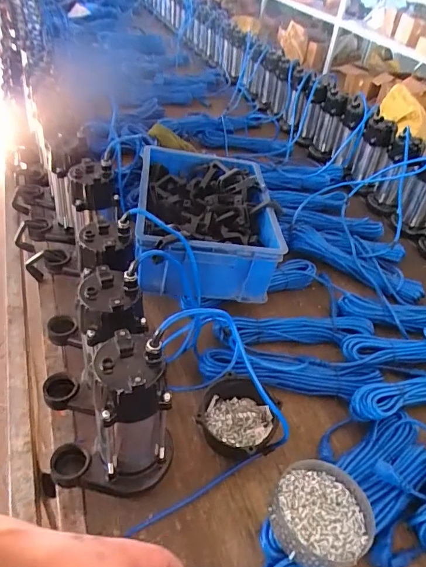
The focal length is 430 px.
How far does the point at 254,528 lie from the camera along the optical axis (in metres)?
0.646

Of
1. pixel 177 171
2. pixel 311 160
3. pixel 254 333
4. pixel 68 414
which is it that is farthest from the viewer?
pixel 311 160

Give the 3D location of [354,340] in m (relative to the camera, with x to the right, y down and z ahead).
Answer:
(0.286, 0.115, 0.871)

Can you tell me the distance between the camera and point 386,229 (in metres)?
1.326

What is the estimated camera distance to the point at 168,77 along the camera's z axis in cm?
187.2

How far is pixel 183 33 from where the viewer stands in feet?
7.955

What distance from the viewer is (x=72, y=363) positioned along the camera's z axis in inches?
31.87

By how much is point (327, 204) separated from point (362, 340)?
0.563 m

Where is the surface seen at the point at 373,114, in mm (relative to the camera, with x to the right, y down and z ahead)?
(517, -545, 1397)

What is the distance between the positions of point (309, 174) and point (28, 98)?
0.902m

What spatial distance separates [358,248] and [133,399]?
851 mm

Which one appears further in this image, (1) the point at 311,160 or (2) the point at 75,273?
(1) the point at 311,160

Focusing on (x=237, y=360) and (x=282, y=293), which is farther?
(x=282, y=293)

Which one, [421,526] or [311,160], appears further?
[311,160]

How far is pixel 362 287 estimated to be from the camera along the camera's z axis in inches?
44.17

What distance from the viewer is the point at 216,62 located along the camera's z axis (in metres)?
2.385

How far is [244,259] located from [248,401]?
0.270m

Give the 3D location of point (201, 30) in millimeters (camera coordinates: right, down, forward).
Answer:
(-62, -1319, 2248)

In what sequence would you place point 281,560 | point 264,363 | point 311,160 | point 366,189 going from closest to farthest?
point 281,560 → point 264,363 → point 366,189 → point 311,160

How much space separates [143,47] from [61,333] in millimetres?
1962

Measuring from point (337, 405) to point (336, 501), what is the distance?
21.6 centimetres

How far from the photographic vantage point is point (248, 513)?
0.660 meters

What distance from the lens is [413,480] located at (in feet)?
2.233
